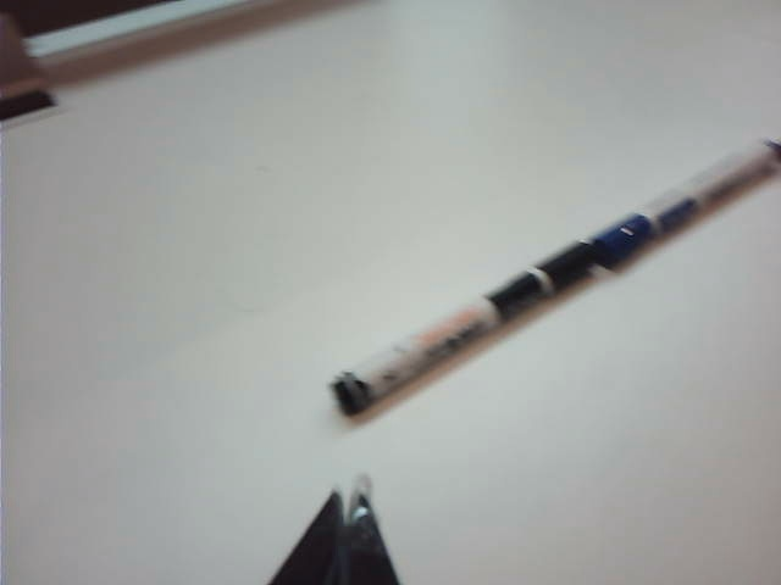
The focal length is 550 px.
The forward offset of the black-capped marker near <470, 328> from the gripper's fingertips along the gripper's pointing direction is 13.7 centimetres.
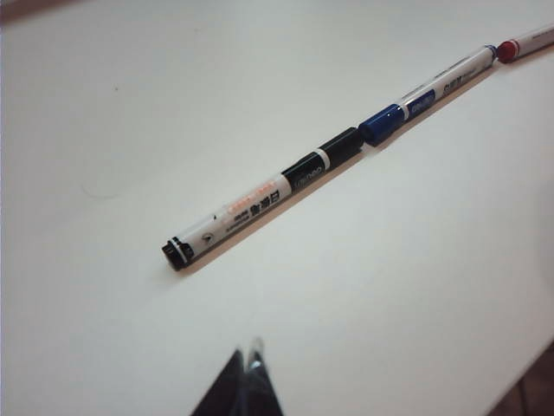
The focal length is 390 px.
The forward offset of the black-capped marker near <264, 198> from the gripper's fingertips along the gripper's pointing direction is 13.5 centimetres.
